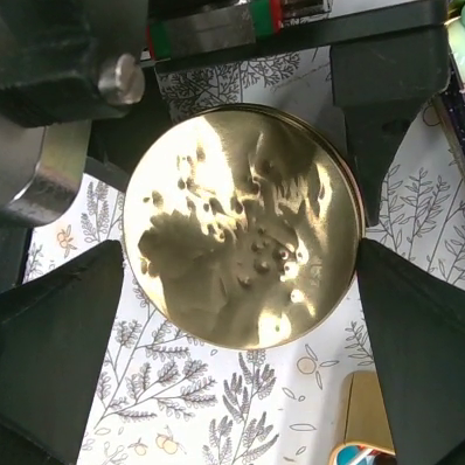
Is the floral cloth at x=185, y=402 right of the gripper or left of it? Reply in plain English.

Relative to my fingers, the floral cloth at x=185, y=402 is on my left.

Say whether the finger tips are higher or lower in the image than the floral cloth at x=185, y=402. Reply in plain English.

In the image, the finger tips appear higher than the floral cloth at x=185, y=402.

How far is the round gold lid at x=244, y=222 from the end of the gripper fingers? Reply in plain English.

Measured at the fingertips, my distance to the round gold lid at x=244, y=222 is 9 mm.

